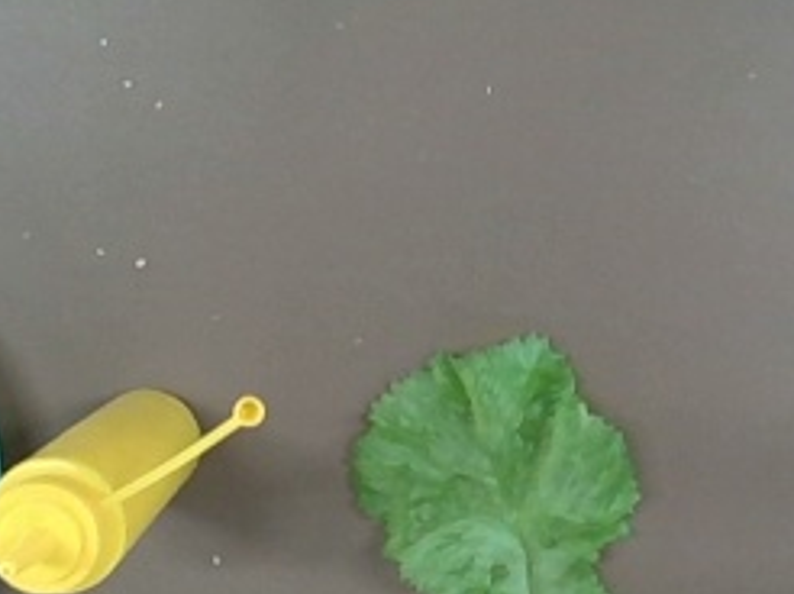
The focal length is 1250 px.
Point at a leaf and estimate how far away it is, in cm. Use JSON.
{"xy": [495, 479], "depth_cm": 54.8}
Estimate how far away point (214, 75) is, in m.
0.535
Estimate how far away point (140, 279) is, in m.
0.545
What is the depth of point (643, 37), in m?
0.535
